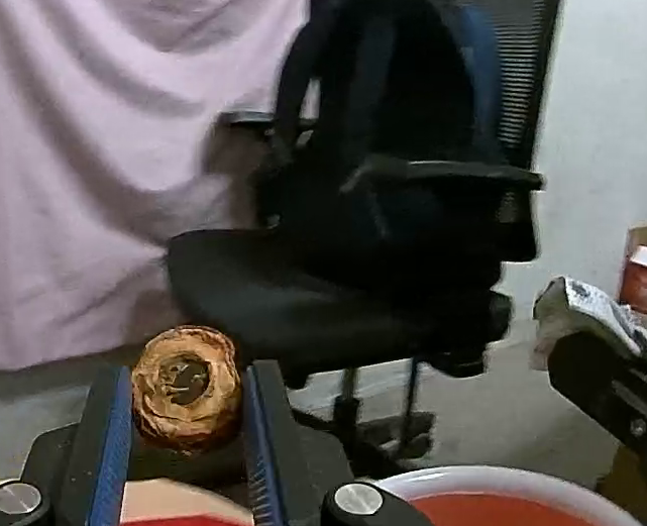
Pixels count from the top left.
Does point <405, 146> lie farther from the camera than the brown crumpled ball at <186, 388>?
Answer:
yes
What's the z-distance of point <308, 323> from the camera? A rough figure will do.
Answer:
73 centimeters
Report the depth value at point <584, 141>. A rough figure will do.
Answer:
194 centimeters
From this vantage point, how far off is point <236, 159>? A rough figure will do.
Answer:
115 centimeters
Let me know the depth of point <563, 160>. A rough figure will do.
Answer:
188 centimeters
